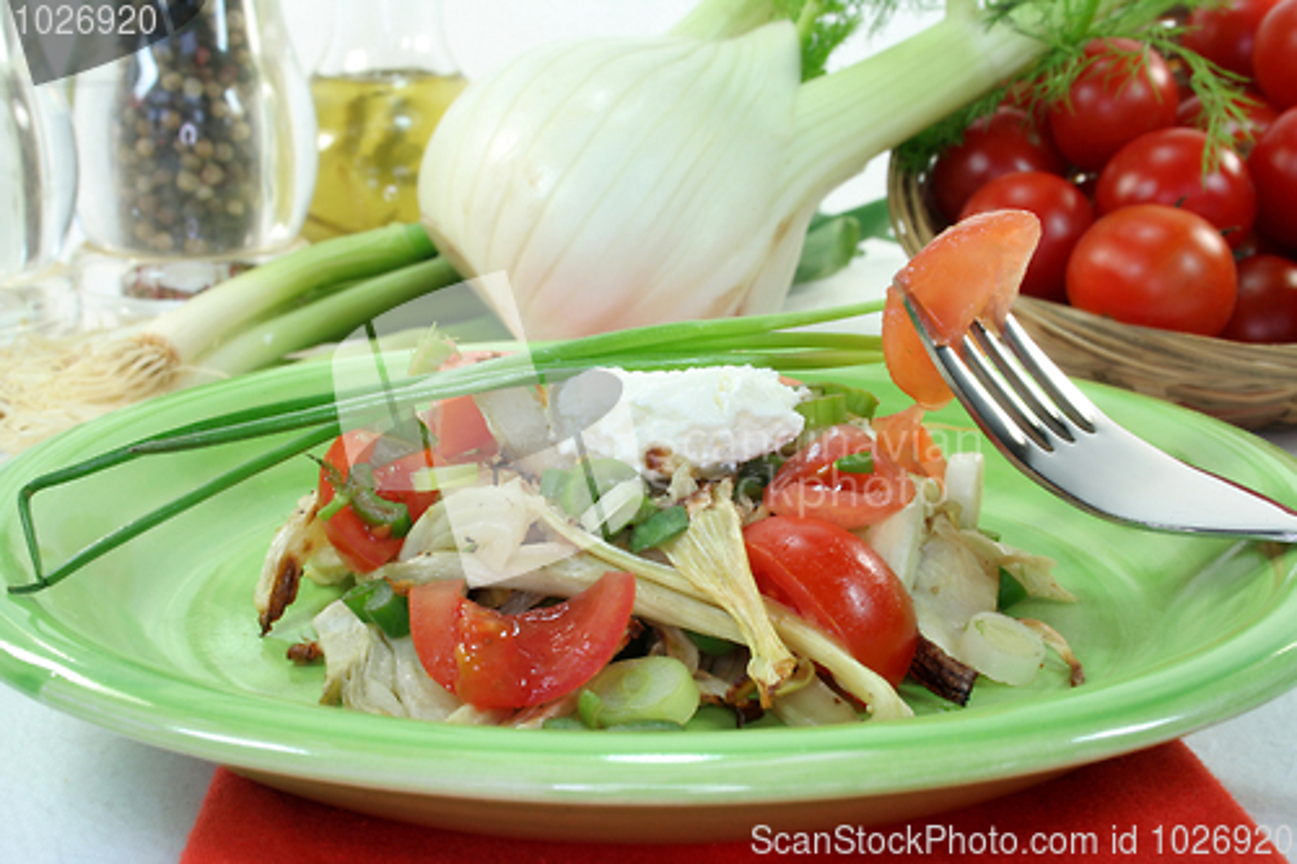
Query: Depth reading at the cherry tomato near x=517, y=642? Reply in plain English.
Result: Roughly 0.305 m.
Query: what is the distance from camera to the fennel bulb near x=623, y=180 minus the distance to the tomato on fork near x=955, y=294
Reply in plain English.
Result: About 0.164 m further away.
Query: Tell me whether pixel x=115, y=50 is closer to the camera than the sliced fennel near x=732, y=587.
Result: no
Query: Hey, which is nearer the camera, pixel x=110, y=310 or the fennel salad near x=660, y=561? Reply in plain English.
Result: The fennel salad near x=660, y=561 is closer to the camera.
Query: How far away from the viewer does pixel x=1054, y=432 sit? Reply in plain English.
Result: 0.339 m from the camera.
Query: Find the depth of pixel x=932, y=686. Reply in plain English.
Result: Approximately 0.310 m.
